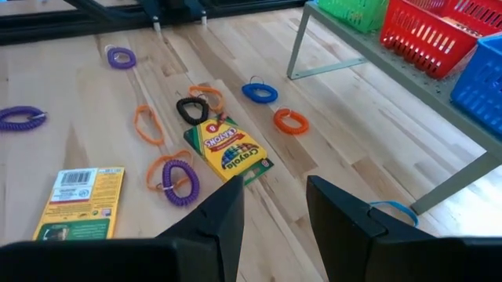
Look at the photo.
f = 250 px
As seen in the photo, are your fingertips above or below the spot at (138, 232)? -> The fingertips appear above the spot at (138, 232) in the photo.
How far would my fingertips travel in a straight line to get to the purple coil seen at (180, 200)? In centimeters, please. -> That's about 21 cm.
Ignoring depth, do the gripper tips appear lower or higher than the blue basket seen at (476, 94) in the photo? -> In the photo, the gripper tips appear lower than the blue basket seen at (476, 94).
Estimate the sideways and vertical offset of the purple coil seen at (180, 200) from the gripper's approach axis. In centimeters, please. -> Shift 10 cm left and 11 cm down.
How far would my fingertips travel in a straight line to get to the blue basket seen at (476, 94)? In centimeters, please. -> That's about 23 cm.
